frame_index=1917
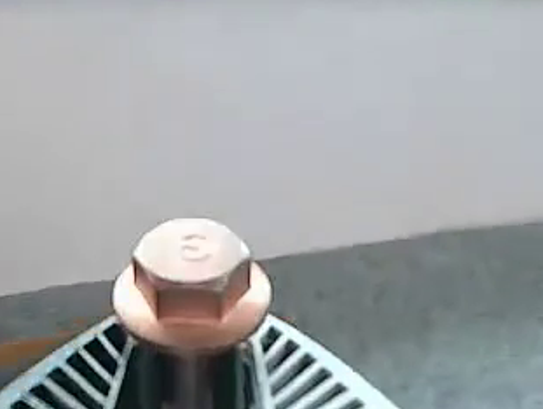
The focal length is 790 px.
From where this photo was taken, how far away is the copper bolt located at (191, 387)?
Around 11 cm.
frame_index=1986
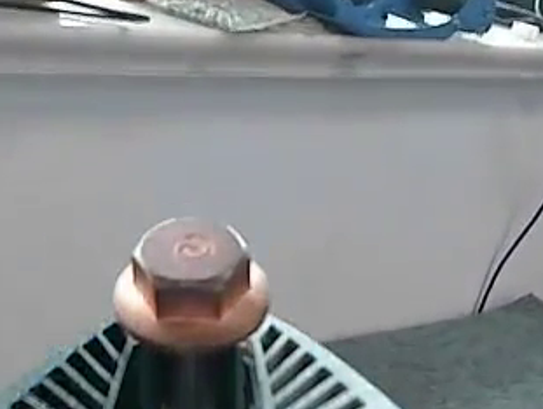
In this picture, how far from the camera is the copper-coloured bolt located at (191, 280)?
Around 11 cm.
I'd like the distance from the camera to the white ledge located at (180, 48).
Around 42 cm.
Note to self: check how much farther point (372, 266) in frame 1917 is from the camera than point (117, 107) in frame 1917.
Around 15 cm.
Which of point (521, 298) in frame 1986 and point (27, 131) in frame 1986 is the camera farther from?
Point (521, 298) in frame 1986.
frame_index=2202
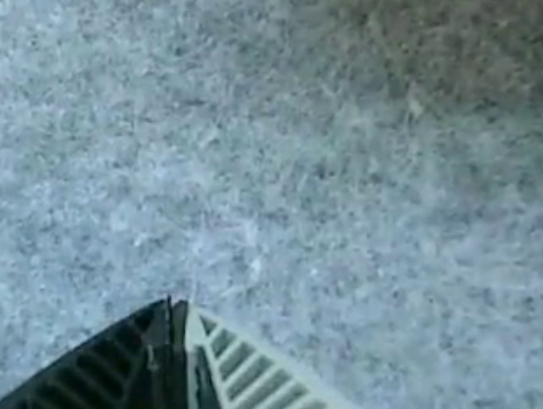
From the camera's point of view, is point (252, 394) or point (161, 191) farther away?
Point (161, 191).
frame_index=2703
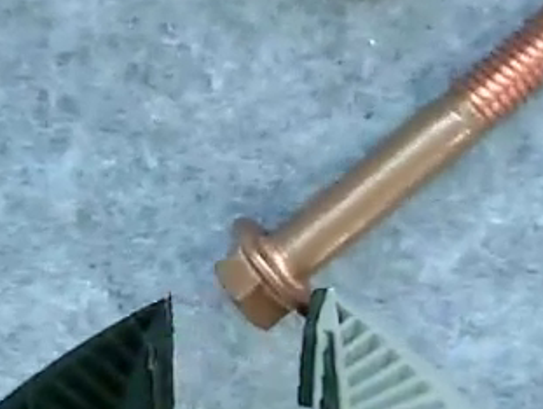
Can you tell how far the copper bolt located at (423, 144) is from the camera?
Around 12 cm.
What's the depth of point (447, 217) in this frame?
Around 13 cm.
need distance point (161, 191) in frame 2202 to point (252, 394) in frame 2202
Around 4 cm.
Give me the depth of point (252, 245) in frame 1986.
Around 55 cm.
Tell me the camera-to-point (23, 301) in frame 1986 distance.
Around 47 cm.
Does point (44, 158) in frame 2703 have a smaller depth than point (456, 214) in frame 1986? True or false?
True.
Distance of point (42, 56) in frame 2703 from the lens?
Around 12 cm.
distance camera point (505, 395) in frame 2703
Around 15 cm.
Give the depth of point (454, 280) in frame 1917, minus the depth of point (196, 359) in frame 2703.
46 cm.
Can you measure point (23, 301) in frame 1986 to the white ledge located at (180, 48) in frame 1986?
Around 18 cm.
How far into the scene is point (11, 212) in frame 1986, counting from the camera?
Around 44 cm.
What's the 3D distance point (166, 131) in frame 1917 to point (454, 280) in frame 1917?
Around 26 cm.
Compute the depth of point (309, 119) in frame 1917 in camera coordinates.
Around 52 cm.
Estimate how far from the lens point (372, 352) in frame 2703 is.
Around 11 cm.
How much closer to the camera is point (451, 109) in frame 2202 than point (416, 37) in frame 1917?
39 cm.
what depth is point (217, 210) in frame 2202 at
Around 13 cm.
